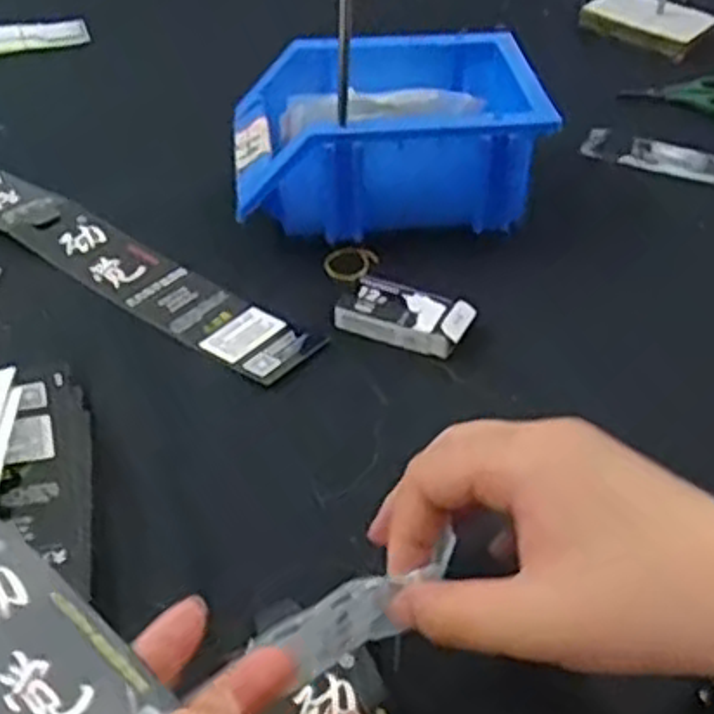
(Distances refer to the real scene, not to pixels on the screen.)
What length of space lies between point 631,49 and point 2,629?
2.273 feet

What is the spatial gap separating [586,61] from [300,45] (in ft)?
0.928

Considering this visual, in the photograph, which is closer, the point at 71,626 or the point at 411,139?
the point at 71,626

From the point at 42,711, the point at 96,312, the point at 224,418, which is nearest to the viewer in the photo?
the point at 42,711

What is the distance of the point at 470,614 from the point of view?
0.992ft

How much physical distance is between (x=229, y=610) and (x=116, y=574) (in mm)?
51

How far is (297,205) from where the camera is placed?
1.817 ft

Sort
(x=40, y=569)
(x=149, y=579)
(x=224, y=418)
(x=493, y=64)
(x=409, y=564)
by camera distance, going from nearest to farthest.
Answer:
(x=40, y=569), (x=409, y=564), (x=149, y=579), (x=224, y=418), (x=493, y=64)

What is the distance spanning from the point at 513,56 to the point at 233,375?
0.276 metres

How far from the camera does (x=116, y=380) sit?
0.478m

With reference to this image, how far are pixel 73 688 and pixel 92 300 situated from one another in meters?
0.293

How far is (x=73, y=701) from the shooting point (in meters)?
0.266

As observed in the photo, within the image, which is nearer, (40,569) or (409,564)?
(40,569)

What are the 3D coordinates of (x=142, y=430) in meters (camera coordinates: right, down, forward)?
(-0.099, 0.034, 0.457)

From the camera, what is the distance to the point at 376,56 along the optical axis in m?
0.627

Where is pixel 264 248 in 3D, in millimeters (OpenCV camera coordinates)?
(-54, -63, 560)

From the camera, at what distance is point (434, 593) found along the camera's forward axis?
316 mm

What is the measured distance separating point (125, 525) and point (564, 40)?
577mm

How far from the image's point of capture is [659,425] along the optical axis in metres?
0.522

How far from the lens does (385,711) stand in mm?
343

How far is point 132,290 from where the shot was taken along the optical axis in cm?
53.9

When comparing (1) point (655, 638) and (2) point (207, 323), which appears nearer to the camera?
(1) point (655, 638)

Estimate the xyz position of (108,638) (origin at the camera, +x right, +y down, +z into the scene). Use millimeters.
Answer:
(-72, 81, 287)
